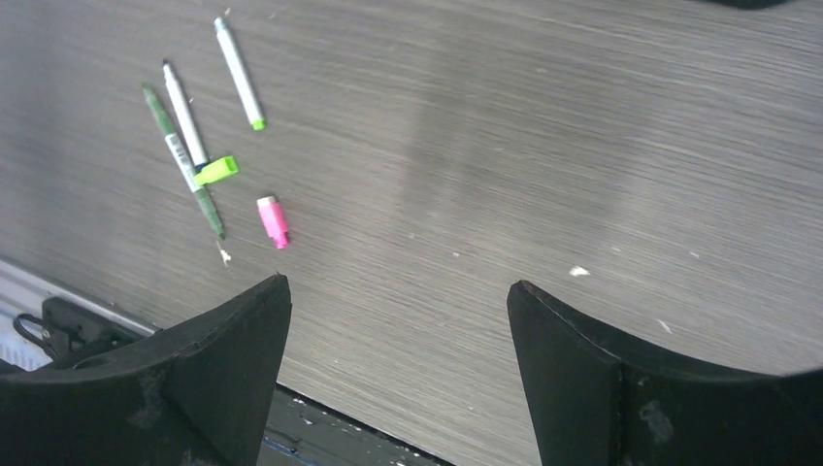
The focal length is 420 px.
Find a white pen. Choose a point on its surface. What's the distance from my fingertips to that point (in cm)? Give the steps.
Where the fingertips would meet: at (397, 289), depth: about 14.9 cm
White pen: at (173, 83), depth: about 32.1 cm
Forward = object depth - fingertip depth = 32.1 - 14.9 = 17.2 cm
Right of the fingertips: about -17.7 cm
Down from the fingertips: about -13.8 cm
Distance = sqrt(forward^2 + right^2 + down^2) = sqrt(17.2^2 + (-17.7)^2 + (-13.8)^2) = 28.3 cm
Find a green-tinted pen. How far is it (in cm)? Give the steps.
Pixel: (161, 116)
Edges: (144, 84), (222, 238)
Size in pixels = sqrt((222 - 144)^2 + (238 - 84)^2) = 173 px
Real size: about 13.5 cm
Depth = focal length * real size / size in pixels = 420 * 13.5 / 173 = 32.8 cm
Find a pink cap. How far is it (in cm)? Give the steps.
Pixel: (270, 209)
Edges: (265, 198), (284, 248)
Size in pixels = sqrt((284 - 265)^2 + (248 - 198)^2) = 53 px
Real size: about 4.1 cm
Depth = focal length * real size / size in pixels = 420 * 4.1 / 53 = 32.5 cm
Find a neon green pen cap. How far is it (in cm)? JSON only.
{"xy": [221, 169], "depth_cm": 32.4}
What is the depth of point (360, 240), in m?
0.317
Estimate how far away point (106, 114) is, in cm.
35.2
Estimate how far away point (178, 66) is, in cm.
32.2
